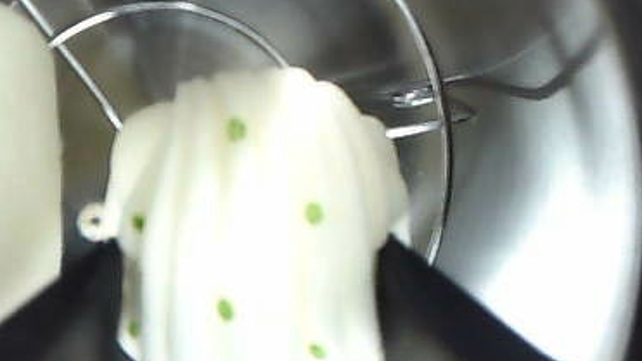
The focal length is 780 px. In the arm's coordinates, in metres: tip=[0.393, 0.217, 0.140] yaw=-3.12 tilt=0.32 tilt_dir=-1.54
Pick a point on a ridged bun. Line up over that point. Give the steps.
Ridged bun: at (262, 251)
Spot straight below the gripper: (253, 262)
Offset right in the image ≈ 0.001 m
Offset up in the image ≈ 0.006 m
Image right, in the arm's axes = (cos(yaw), sin(yaw)) = (cos(-3.12), sin(-3.12)) = (-1.000, -0.022)
Image up, in the arm's axes = (-sin(yaw), cos(yaw)) = (0.022, -1.000)
Move = offset right × image right + offset up × image up = 0.001 × (-1.000, -0.022) + 0.006 × (0.022, -1.000) = (-0.001, -0.006) m
New position = tip + move = (0.393, 0.217) + (-0.001, -0.006) = (0.392, 0.211) m
Distance to move = √((-0.001)² + (-0.006)²) = 0.006 m
Lined up before moving (within 0.02 m)? 0.006 < 0.02, so yes
